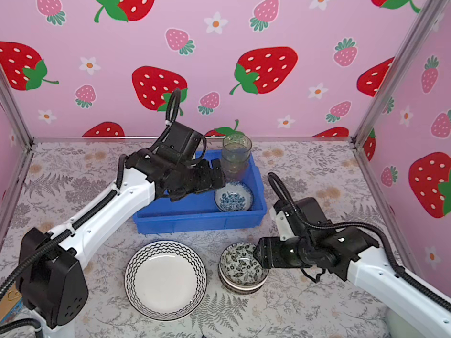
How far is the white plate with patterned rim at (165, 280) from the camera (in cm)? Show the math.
Physical size ≈ 20.6 cm
Edge pixels: (136, 251), (194, 309)
Apparent size = sqrt((194 - 136)^2 + (309 - 251)^2) = 82 px
Focal length ≈ 350 px
Distance from the camera = focal length * physical size / apparent size = 350 * 20.6 / 82 = 87.9 cm
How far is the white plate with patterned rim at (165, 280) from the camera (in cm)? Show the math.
Physical size ≈ 20.3 cm
Edge pixels: (136, 309), (194, 251)
Apparent size = sqrt((194 - 136)^2 + (309 - 251)^2) = 82 px
Distance from the camera = focal length * physical size / apparent size = 350 * 20.3 / 82 = 86.6 cm
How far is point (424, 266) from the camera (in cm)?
95.6
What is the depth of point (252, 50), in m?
1.024
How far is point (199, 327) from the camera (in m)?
0.841
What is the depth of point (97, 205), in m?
0.527
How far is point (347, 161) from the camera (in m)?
1.188
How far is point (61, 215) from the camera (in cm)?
104.8
